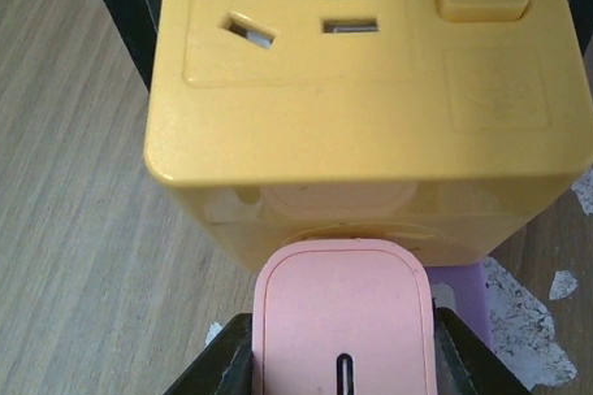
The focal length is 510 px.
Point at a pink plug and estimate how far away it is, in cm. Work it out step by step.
Pixel: (340, 360)
Opposite edges: (254, 357), (433, 357)
Apparent size = 433 - 254 = 179 px
Physical size ≈ 2.7 cm
Depth = focal length × physical size / apparent size = 510 × 2.7 / 179 = 7.7 cm
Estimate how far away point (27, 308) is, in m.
0.15
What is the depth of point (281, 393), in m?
0.07
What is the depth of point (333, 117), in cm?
6.5
